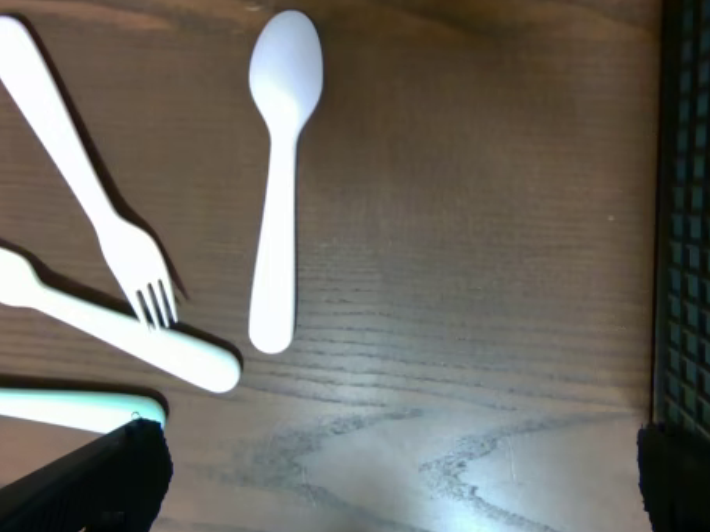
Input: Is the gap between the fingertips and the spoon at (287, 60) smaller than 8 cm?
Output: nope
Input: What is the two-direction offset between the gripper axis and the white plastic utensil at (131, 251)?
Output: 12.7 cm to the left, then 2.7 cm down
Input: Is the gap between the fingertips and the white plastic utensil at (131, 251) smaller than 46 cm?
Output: yep
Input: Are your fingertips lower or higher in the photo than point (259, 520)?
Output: higher
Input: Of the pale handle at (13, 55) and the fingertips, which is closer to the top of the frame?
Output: the pale handle at (13, 55)
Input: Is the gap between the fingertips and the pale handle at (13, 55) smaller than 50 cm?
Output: yep
